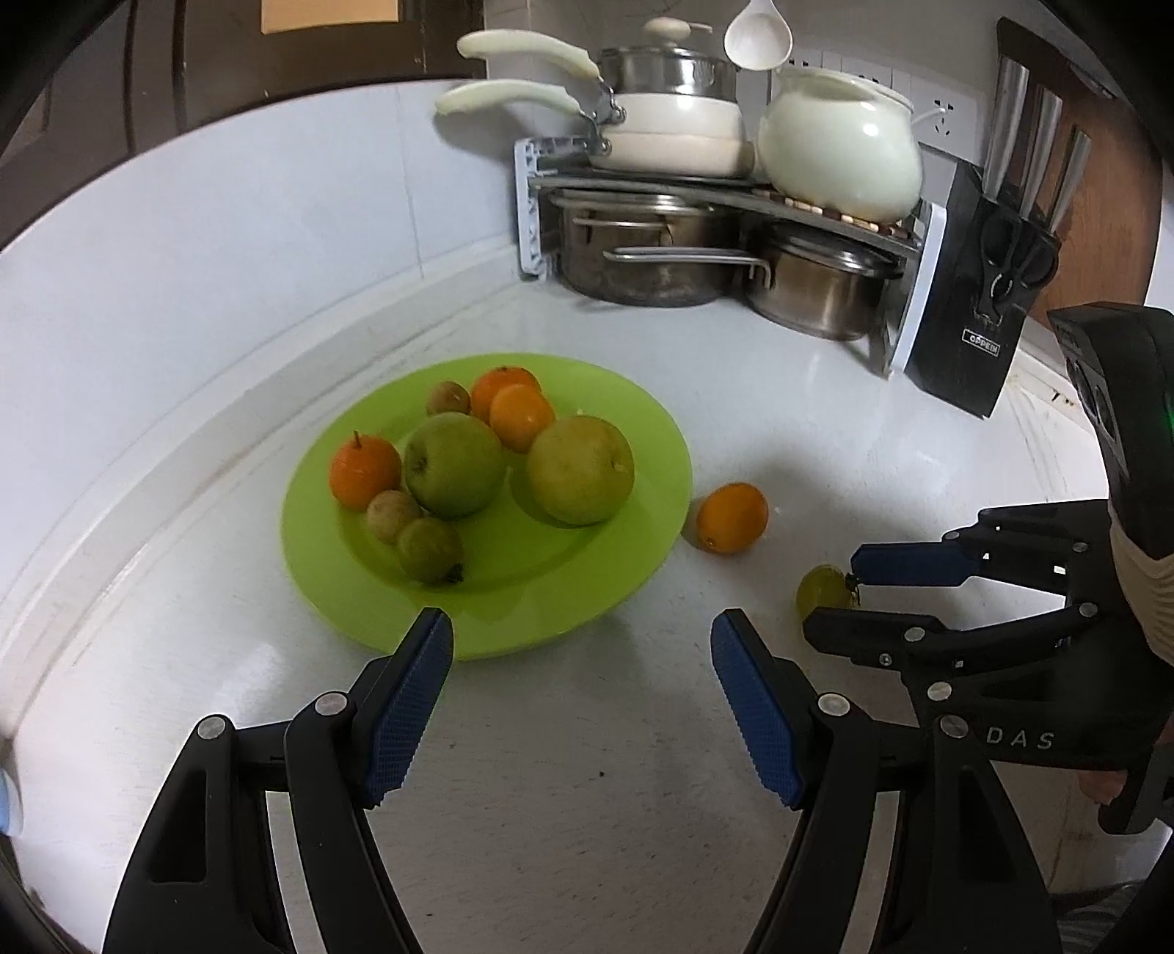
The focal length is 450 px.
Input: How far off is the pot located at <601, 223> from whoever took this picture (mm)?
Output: 319 mm.
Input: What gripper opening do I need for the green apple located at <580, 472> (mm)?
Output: 46 mm.
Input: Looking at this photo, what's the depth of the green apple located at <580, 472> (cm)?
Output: 18.8 cm.
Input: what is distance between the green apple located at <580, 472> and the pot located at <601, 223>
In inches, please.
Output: 9.8 in.
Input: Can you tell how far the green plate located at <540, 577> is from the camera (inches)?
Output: 7.4 in.
